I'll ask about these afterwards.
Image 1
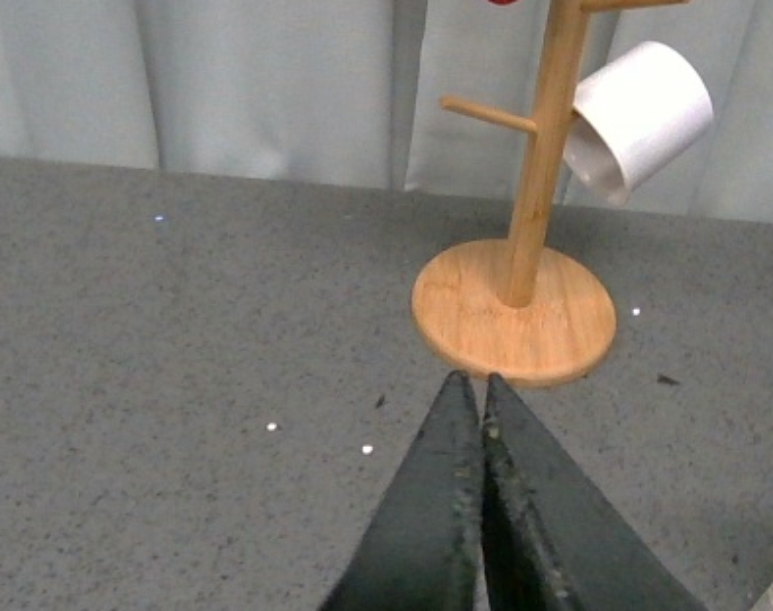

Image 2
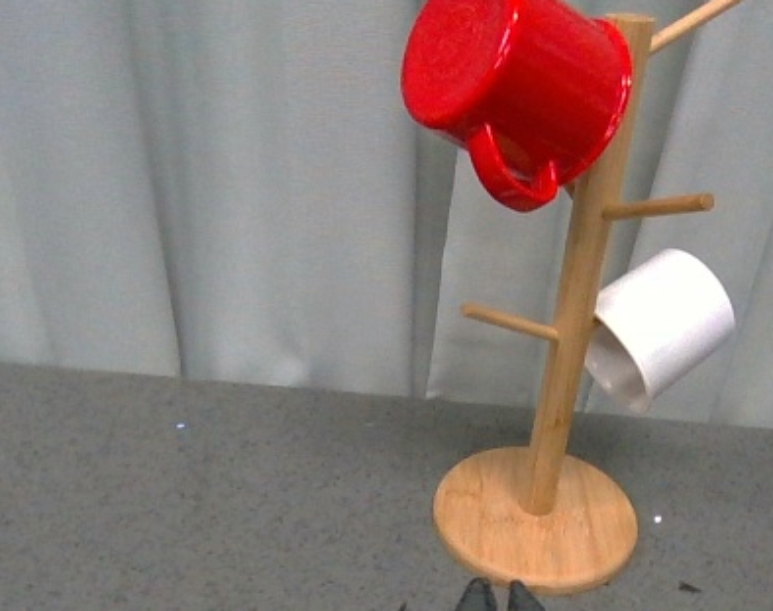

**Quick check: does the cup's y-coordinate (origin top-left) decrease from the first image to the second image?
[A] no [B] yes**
A

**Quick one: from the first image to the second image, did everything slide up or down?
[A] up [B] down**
B

